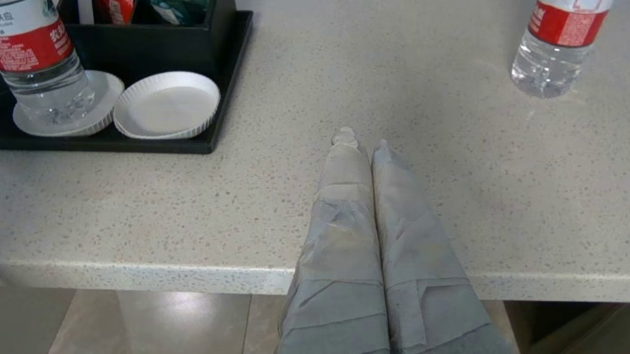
**Question:** Find the distance between the point at 438,157 and the camera.
**Answer:** around 39.4 centimetres

**Question:** Estimate the camera's range to the point at 64,322.
**Answer:** around 105.9 centimetres

**Question:** Check: the point at 172,170 nearer than 20 centimetres to camera? Return a boolean.
**Answer:** false

**Question:** What's the depth of the point at 242,146 in this frame?
**Answer:** around 40.7 centimetres

**Question:** What distance separates the point at 616,120 from the camera?
**Answer:** around 41.9 centimetres

